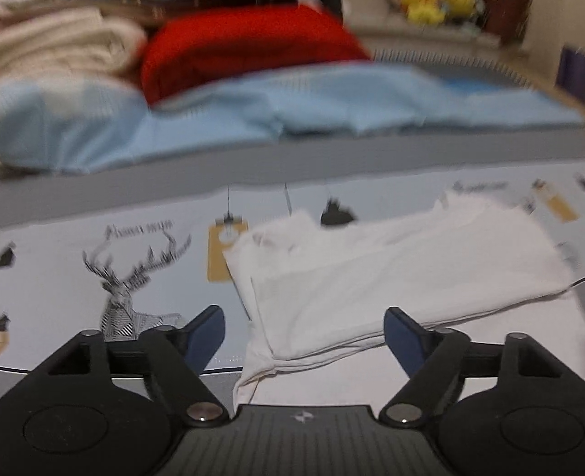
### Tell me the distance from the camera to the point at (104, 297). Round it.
~42 cm

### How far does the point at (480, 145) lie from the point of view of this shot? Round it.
~67 cm

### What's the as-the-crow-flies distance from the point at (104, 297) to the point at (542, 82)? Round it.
~156 cm

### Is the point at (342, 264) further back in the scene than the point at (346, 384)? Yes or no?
yes

